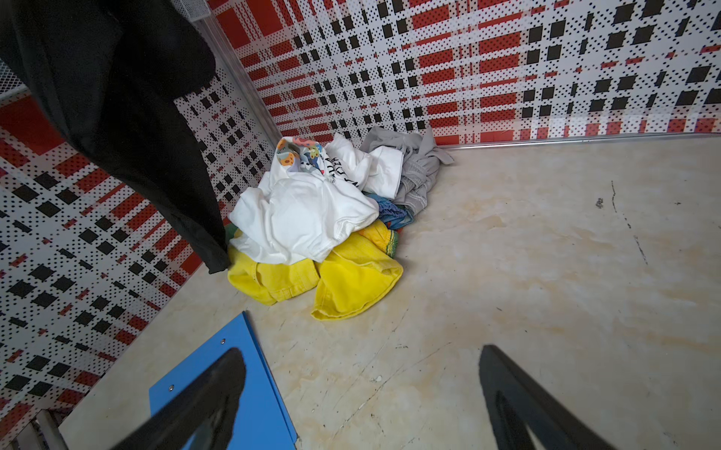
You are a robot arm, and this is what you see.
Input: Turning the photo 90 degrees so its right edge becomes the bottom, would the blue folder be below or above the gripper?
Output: above
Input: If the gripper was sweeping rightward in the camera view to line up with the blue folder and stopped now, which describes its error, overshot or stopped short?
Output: overshot
